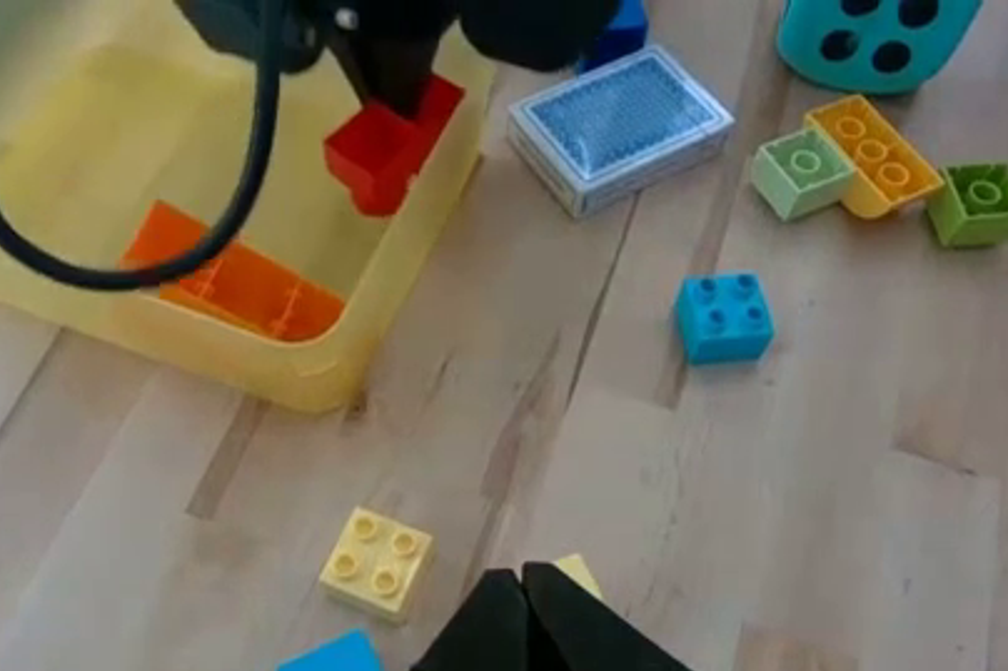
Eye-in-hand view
The small yellow block at (380, 550) is approximately 32 millimetres in width.
The camera is separated from the small yellow block at (380, 550) by 297 millimetres.
